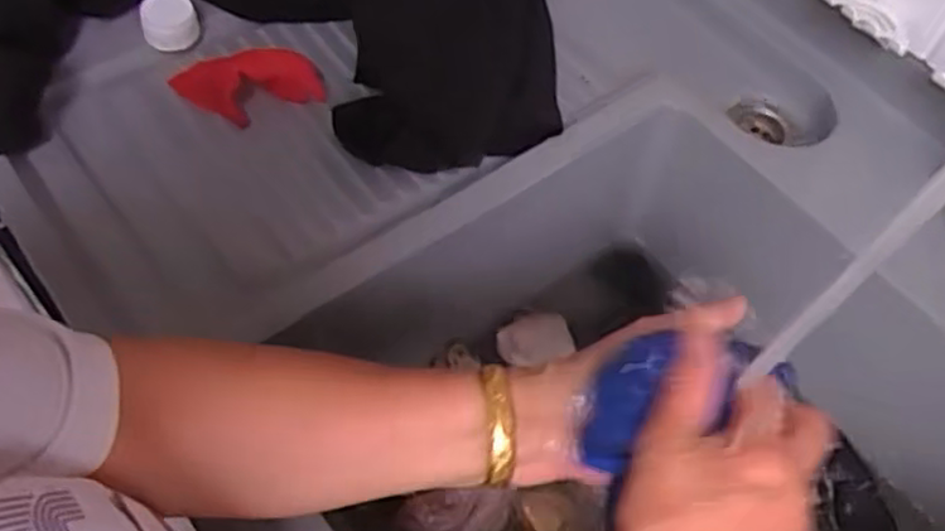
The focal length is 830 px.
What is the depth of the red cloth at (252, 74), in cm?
60.7
